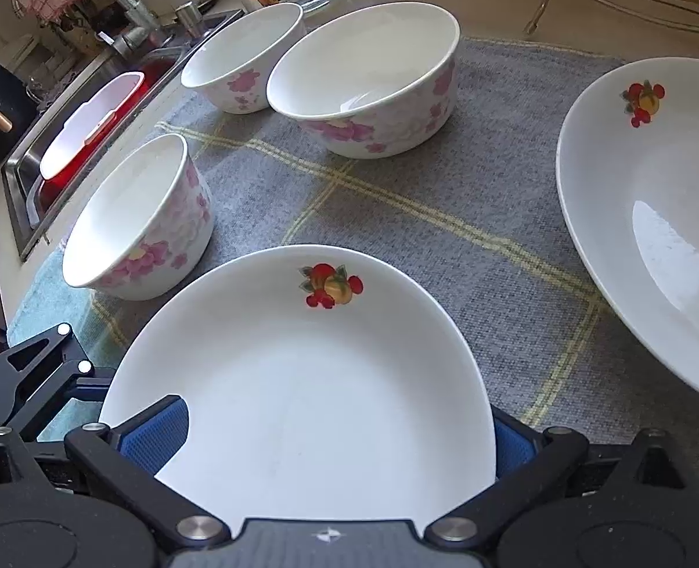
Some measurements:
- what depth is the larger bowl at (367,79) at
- About 10 in.
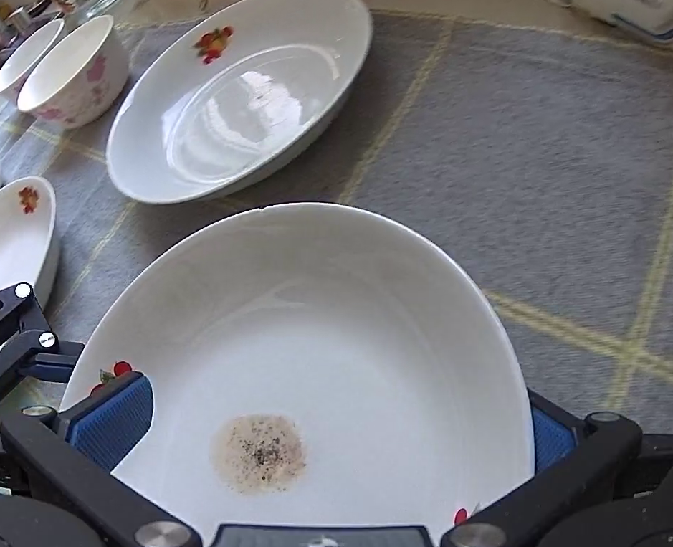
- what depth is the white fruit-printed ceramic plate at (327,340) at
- About 6 in.
